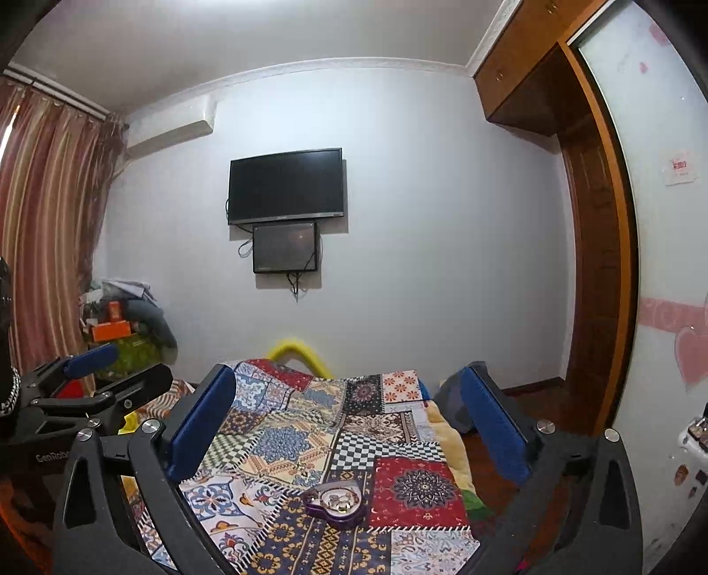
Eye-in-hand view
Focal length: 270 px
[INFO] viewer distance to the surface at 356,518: 0.30 m
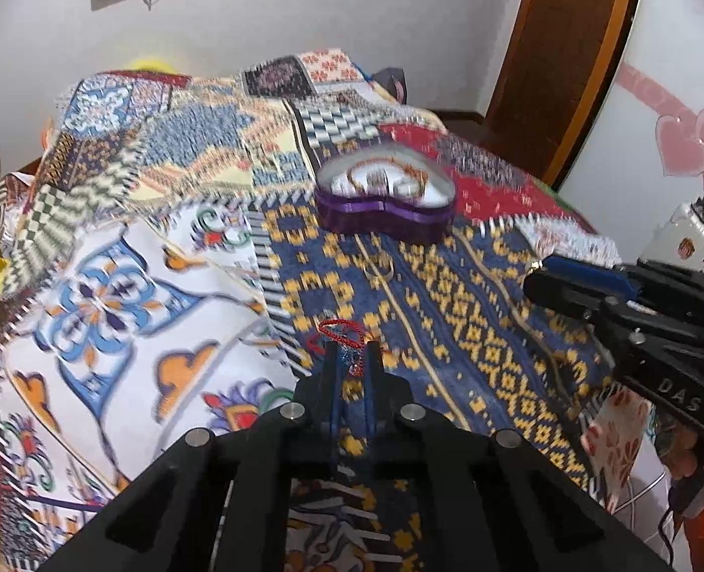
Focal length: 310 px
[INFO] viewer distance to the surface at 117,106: 0.37 m
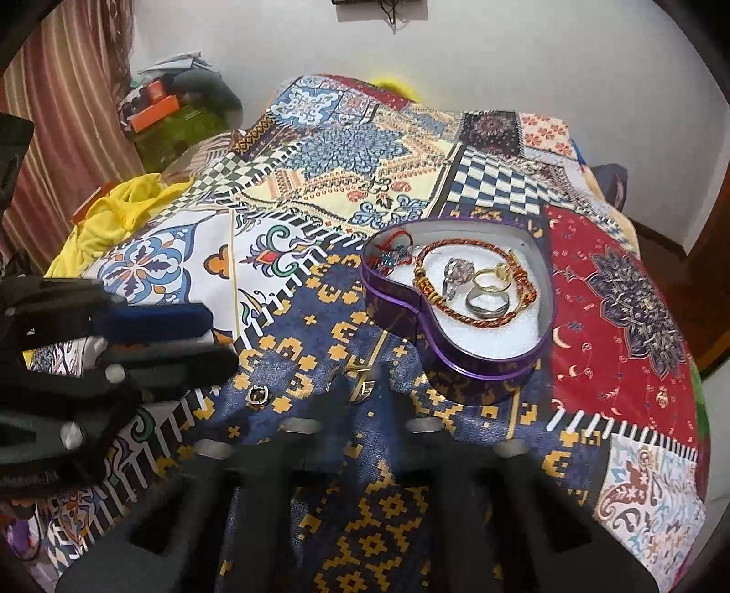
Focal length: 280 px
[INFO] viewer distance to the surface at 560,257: 0.16 m
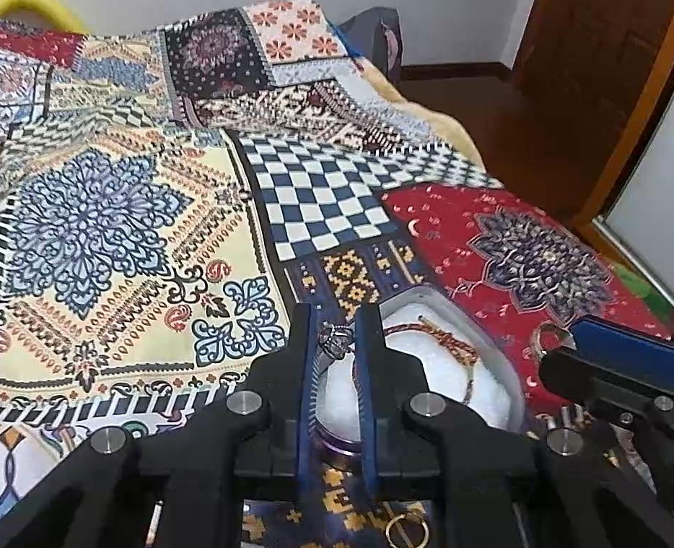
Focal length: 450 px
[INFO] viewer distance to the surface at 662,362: 0.13 m
